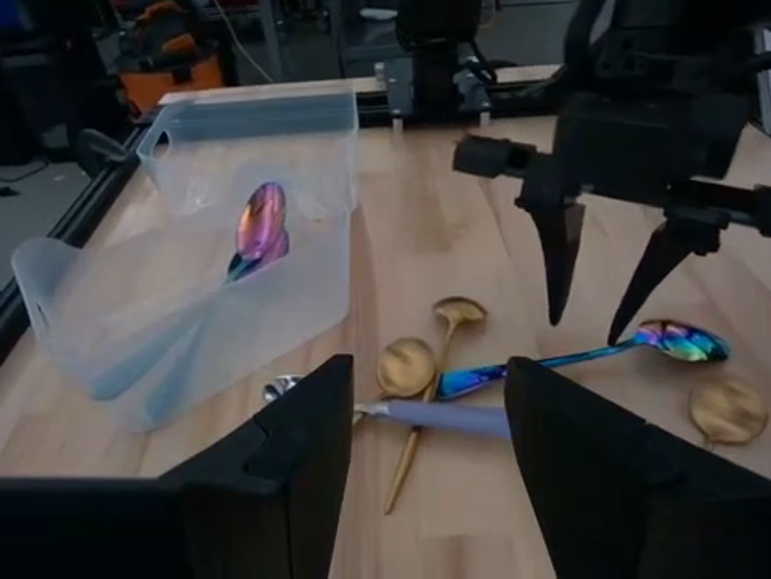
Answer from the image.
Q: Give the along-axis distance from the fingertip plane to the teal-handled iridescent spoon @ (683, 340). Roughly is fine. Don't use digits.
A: two hundred thirteen millimetres
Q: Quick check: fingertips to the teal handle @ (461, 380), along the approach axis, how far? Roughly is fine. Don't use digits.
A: one hundred ninety-eight millimetres
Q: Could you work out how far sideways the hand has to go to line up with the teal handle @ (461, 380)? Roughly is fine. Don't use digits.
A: thirty-four millimetres to the right
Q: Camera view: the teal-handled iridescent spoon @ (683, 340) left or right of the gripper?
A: right
